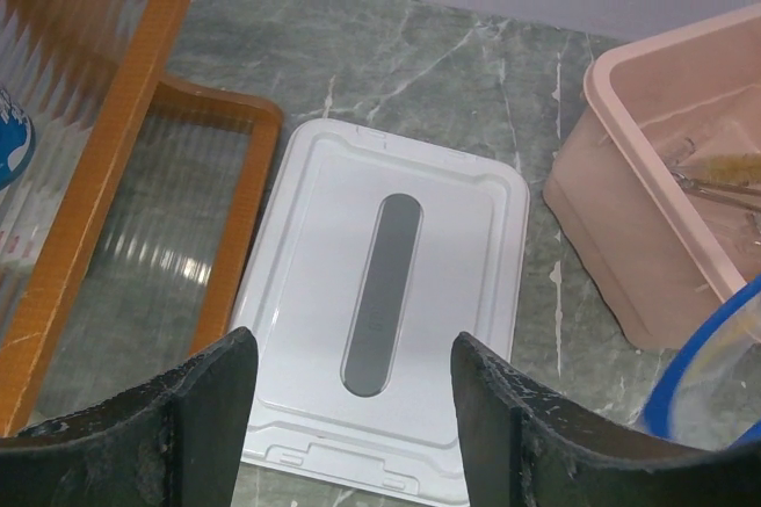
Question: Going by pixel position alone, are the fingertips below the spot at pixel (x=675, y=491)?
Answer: No.

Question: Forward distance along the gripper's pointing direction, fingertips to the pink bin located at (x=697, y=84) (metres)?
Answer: 0.31 m.

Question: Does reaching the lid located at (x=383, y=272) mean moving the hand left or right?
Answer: Right.

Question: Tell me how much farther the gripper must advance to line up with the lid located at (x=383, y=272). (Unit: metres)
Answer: 0.18 m.

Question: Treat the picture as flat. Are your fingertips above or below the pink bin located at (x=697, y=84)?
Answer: Below.

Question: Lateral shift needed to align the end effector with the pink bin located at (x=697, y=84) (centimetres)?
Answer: 27 cm to the right.

